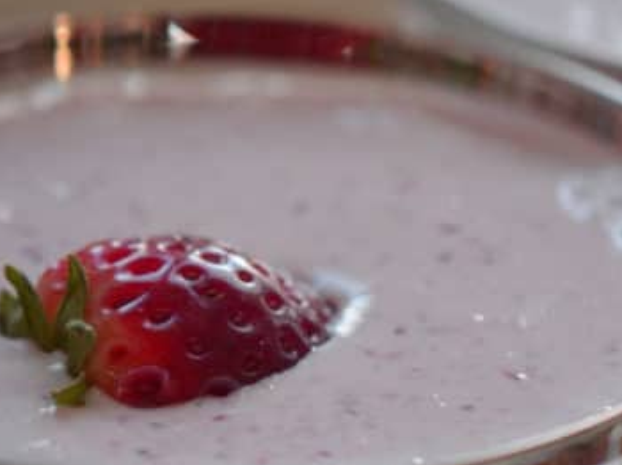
the depth at the green strawberry stem? Give it in centimeters.
25.1 centimeters

Need depth of the red strawberry seen at [166, 318] from the camera. Give it in centimeters.
24.8 centimeters

